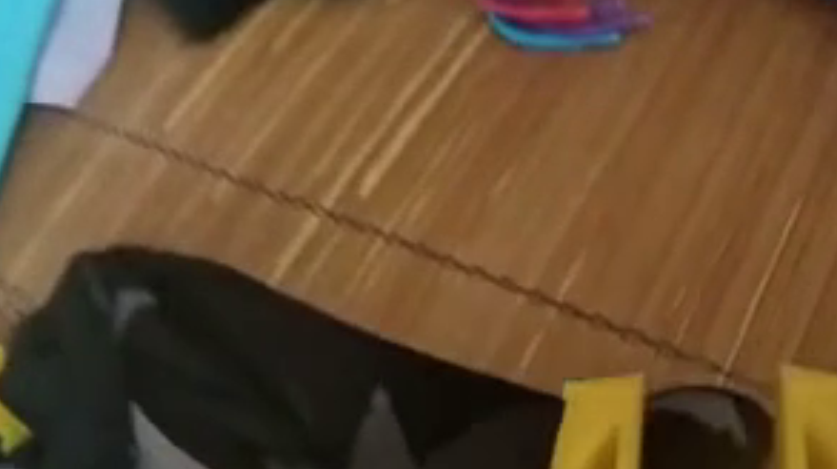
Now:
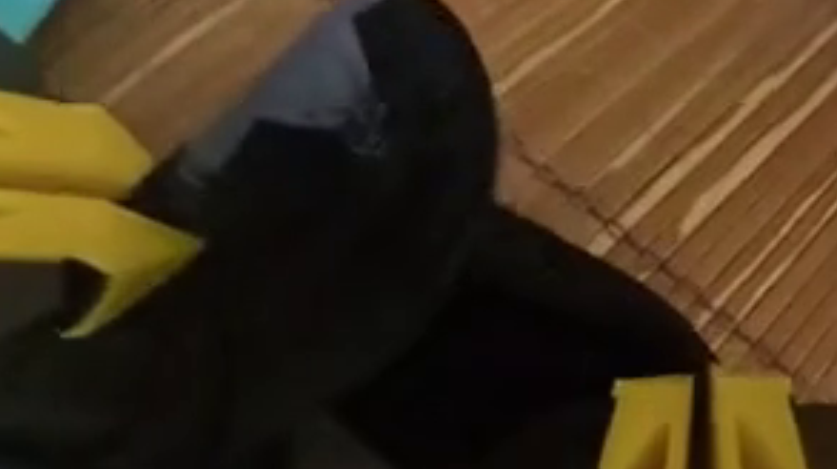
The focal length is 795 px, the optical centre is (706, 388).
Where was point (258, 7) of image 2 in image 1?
[104, 164]
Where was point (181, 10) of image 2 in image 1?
[60, 184]
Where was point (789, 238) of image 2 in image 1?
[433, 175]
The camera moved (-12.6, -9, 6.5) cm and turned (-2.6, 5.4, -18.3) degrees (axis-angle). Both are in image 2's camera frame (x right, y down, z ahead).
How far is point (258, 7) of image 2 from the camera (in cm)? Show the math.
In image 1: (104, 164)
Lens distortion: too large to triangulate
Depth by eye ≈ 21.1 cm
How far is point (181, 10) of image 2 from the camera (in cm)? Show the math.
In image 1: (60, 184)
Lens distortion: too large to triangulate
Depth by eye ≈ 20.5 cm
